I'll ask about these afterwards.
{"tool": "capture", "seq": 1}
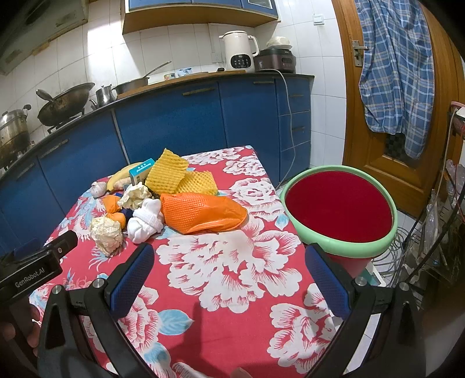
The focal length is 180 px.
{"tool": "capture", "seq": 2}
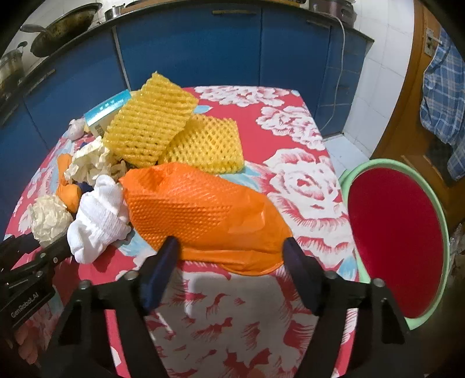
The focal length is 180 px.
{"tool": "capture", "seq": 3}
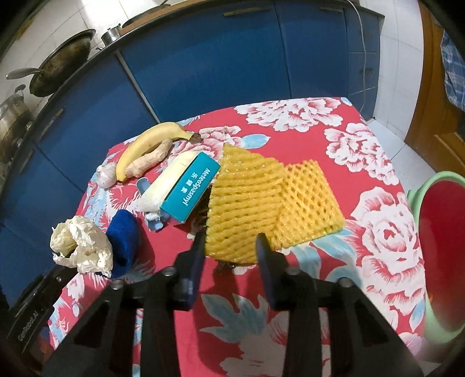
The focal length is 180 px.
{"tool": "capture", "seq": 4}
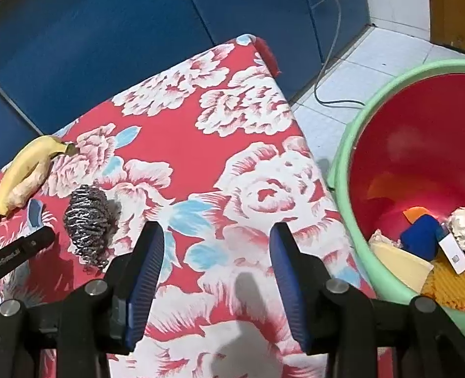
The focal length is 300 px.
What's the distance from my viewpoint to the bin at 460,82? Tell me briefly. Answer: Roughly 22.8 centimetres.
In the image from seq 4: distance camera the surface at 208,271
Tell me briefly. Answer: It's 20.3 centimetres away.
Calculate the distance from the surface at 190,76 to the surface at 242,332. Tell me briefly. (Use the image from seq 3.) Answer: It's about 54.2 centimetres.
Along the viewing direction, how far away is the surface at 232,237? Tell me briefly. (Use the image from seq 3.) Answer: Looks like 11.7 centimetres.
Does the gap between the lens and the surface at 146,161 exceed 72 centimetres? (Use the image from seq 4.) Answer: no
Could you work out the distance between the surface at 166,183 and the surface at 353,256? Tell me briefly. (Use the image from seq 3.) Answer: Straight line: 19.1 centimetres.
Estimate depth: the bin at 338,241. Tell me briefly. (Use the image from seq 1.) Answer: I'd estimate 20.3 centimetres.
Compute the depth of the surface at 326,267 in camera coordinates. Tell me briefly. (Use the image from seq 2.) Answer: 11.2 centimetres.
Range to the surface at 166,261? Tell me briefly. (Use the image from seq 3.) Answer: It's about 16.6 centimetres away.
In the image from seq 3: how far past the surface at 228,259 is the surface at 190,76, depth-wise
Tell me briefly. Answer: by 29.2 centimetres
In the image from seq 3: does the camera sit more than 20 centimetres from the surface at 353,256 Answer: no
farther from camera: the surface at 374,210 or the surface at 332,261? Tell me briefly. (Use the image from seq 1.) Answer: The surface at 374,210.
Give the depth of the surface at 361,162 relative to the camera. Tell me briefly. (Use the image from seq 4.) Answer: About 26.4 centimetres.
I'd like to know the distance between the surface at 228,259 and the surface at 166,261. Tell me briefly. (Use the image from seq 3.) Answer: Roughly 8.3 centimetres.
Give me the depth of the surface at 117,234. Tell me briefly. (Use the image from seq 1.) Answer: About 22.4 centimetres.
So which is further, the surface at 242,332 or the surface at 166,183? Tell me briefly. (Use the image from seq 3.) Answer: That would be the surface at 166,183.
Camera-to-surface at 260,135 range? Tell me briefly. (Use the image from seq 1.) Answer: 97.0 centimetres, roughly.
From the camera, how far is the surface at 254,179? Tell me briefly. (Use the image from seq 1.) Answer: Close to 34.8 centimetres.
